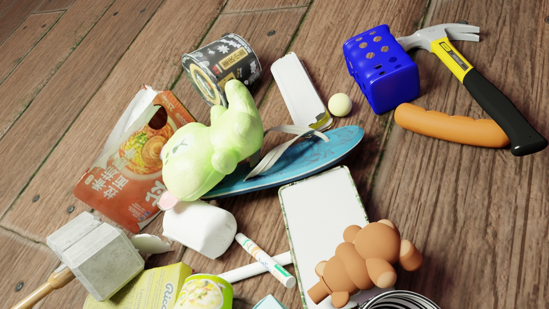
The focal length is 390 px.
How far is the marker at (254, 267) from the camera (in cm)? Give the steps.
Opposite edges: (224, 279), (291, 256)
Physical size across the line of sight ≈ 10.3 cm
Apparent size = √((291 - 224)² + (279 - 256)²) = 71 px
Depth = focal length × physical size / apparent size = 390 × 10.3 / 71 = 56.6 cm
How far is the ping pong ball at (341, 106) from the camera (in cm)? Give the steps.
Opposite edges: (327, 104), (352, 104)
Physical size across the line of sight ≈ 4.2 cm
Apparent size = 352 - 327 = 25 px
Depth = focal length × physical size / apparent size = 390 × 4.2 / 25 = 65.5 cm
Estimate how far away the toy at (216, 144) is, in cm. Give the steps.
Opposite edges: (157, 203), (256, 107)
Physical size across the line of sight ≈ 21.5 cm
Apparent size = √((256 - 157)² + (203 - 107)²) = 138 px
Depth = focal length × physical size / apparent size = 390 × 21.5 / 138 = 60.8 cm
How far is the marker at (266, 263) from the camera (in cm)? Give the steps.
Opposite edges: (236, 234), (294, 286)
Physical size across the line of sight ≈ 11.0 cm
Apparent size = √((294 - 236)² + (286 - 234)²) = 78 px
Depth = focal length × physical size / apparent size = 390 × 11.0 / 78 = 55.0 cm
